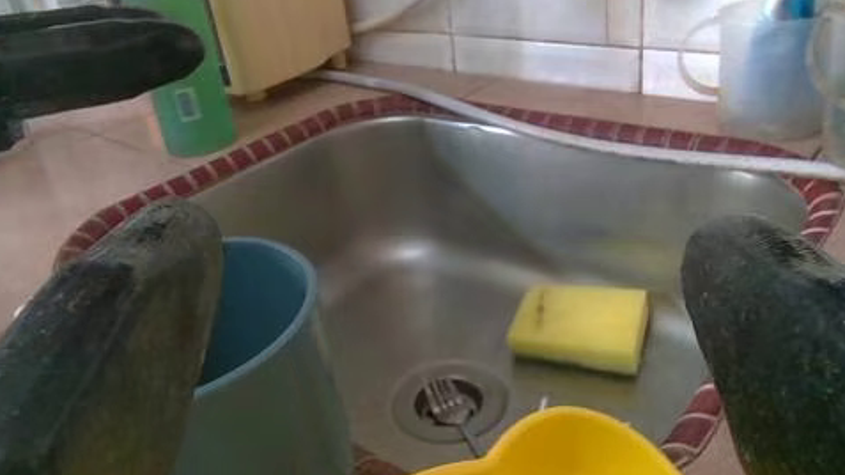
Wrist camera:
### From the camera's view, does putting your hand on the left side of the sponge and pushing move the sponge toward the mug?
yes

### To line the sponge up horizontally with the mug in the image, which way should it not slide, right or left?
left

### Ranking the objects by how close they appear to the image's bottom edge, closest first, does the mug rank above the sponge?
no

